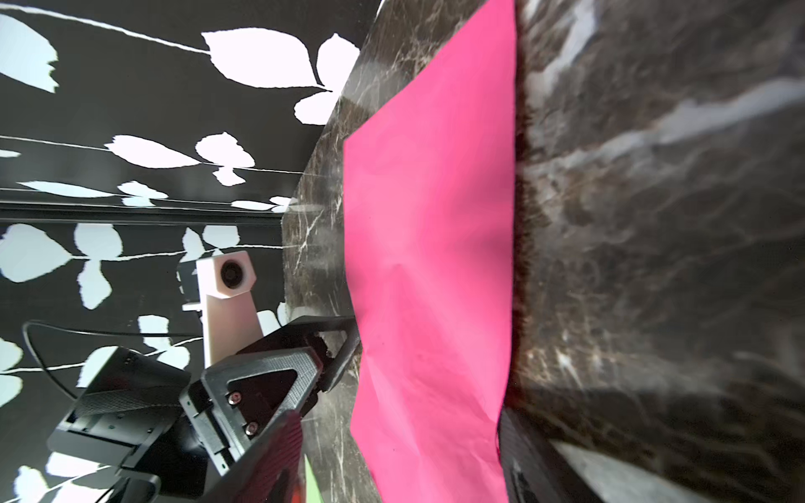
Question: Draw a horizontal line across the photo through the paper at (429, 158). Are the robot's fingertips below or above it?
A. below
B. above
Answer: A.

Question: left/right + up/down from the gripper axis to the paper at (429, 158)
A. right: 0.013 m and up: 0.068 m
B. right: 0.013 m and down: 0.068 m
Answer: A.

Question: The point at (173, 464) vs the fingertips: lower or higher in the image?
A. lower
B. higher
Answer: A.

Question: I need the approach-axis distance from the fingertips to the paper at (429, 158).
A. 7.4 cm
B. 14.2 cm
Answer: A.

